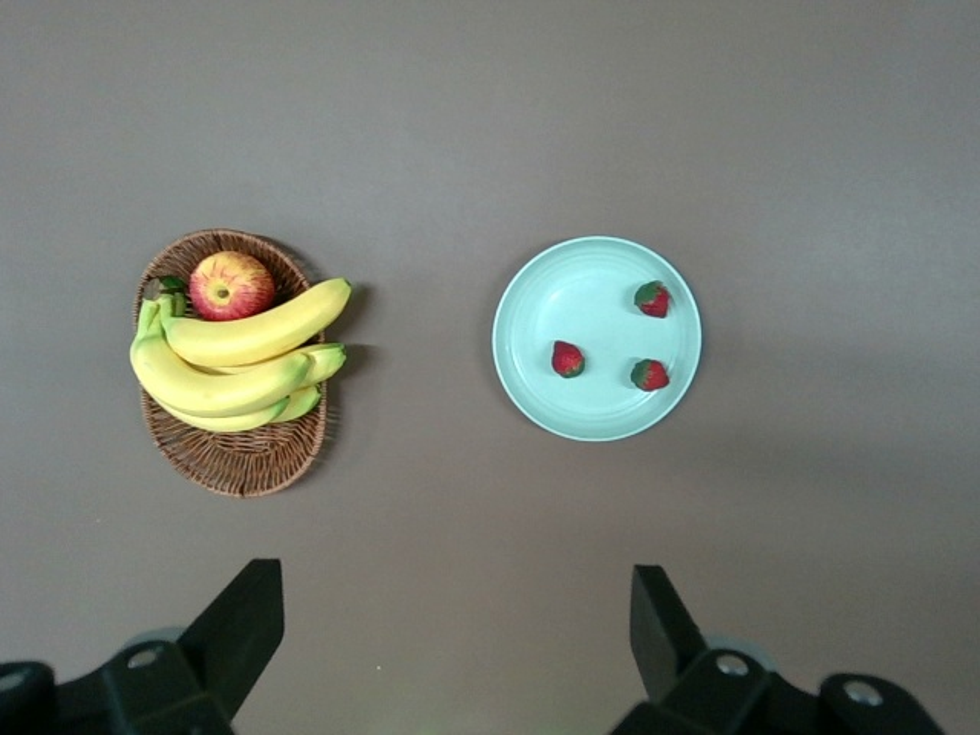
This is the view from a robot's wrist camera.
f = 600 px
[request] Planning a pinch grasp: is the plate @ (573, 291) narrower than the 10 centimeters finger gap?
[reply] no
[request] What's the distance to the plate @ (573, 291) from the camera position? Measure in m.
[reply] I'd say 0.586 meters.
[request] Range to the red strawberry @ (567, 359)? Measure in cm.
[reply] I'd estimate 57.3 centimeters.
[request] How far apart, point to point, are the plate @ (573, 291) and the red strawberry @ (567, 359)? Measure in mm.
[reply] Straight line: 68 millimeters.
